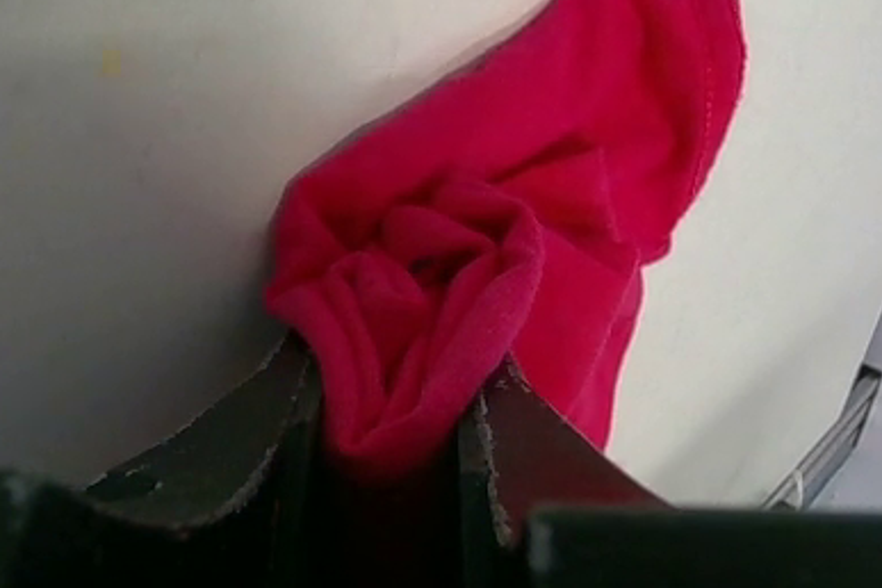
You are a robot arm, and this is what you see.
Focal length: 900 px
Prompt: how much distance between gripper fingers and the crimson t-shirt @ (x=509, y=206)
Response: 1.1 in

